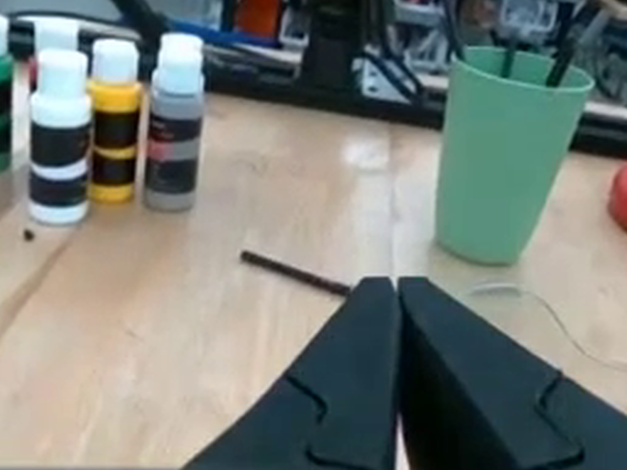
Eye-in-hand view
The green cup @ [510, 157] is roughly 7.5 cm across.
